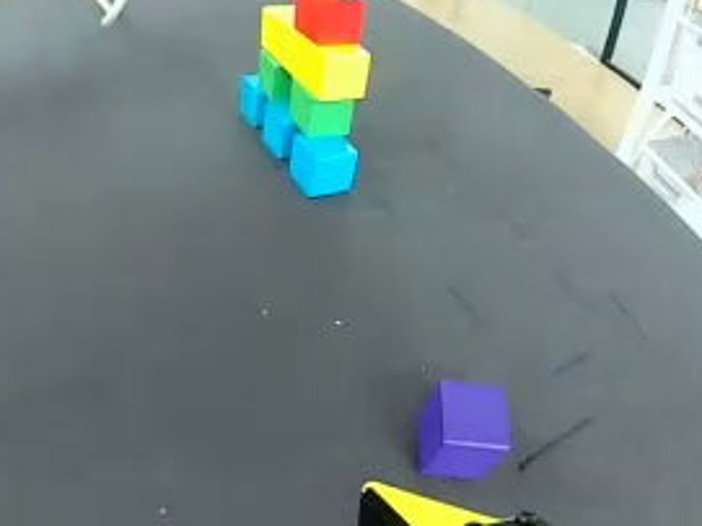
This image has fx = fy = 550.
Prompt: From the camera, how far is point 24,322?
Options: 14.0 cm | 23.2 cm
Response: 23.2 cm

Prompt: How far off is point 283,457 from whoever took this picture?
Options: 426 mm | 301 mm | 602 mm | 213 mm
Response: 213 mm

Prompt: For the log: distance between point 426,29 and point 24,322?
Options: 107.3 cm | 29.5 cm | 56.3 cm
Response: 56.3 cm

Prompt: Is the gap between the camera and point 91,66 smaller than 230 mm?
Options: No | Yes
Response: No

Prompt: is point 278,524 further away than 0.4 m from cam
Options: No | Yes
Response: No

